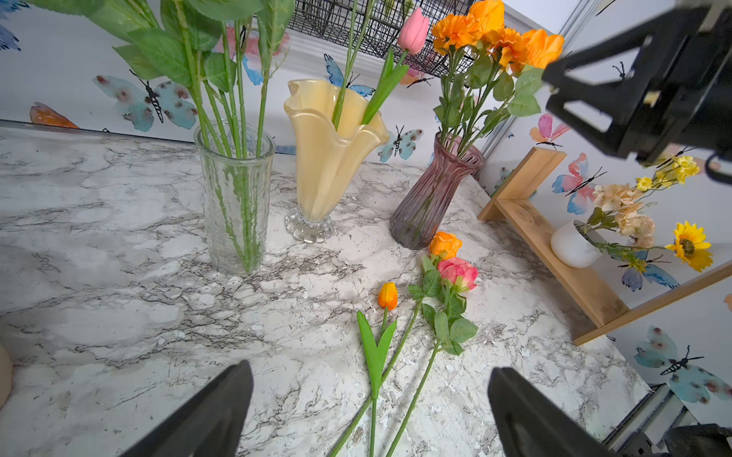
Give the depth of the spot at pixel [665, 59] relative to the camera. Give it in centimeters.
15.7 cm
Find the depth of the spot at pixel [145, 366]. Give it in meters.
0.285 m
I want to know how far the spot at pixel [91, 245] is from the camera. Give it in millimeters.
343 mm
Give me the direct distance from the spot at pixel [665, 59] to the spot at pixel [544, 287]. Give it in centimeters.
59.0 cm
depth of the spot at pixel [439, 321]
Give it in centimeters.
43.0 cm
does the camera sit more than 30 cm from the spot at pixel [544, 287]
yes
